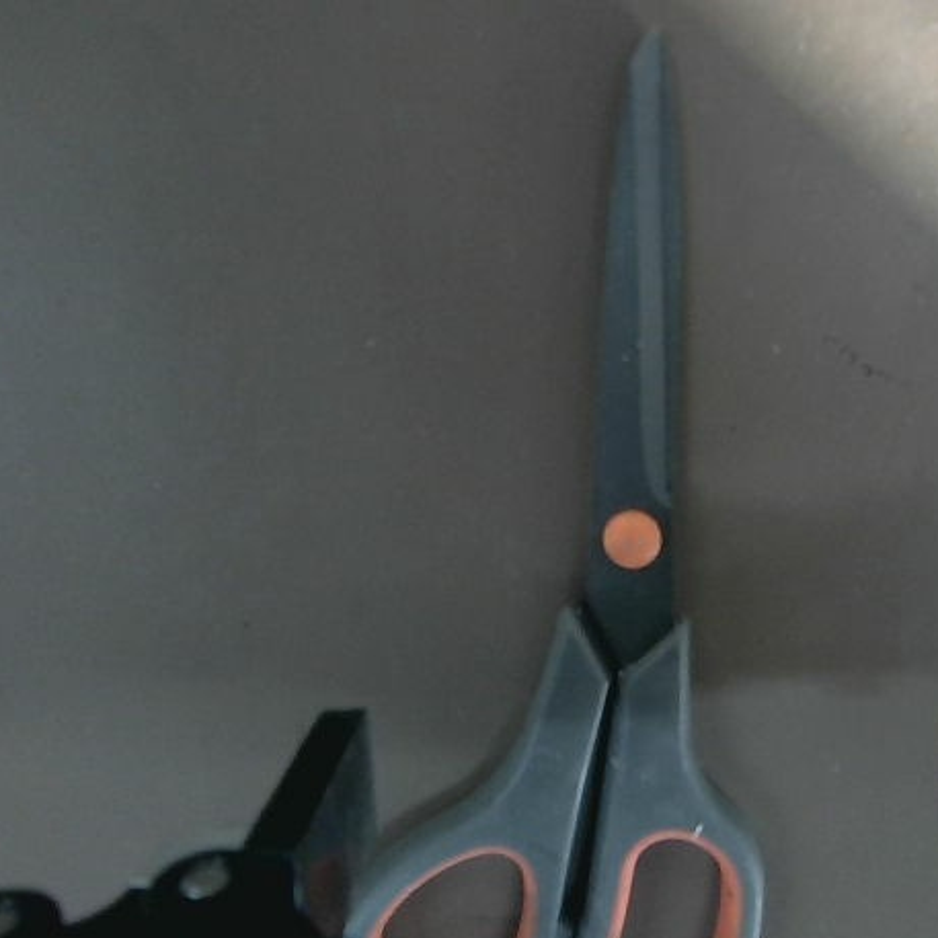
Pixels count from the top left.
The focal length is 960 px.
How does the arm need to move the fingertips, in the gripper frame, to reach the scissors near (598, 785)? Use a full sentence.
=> In the tool frame, the scissors near (598, 785) is offset from the fingertips by 10 millimeters left, 18 millimeters down and 12 millimeters forward.
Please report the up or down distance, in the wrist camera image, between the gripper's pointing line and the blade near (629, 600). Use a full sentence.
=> From the hand camera's perspective, the blade near (629, 600) is offset from the gripper centerline by 18 millimeters up.
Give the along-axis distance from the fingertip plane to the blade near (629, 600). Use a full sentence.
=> Only counting the approach direction, the blade near (629, 600) is forward of the fingertip plane by 11 millimeters.
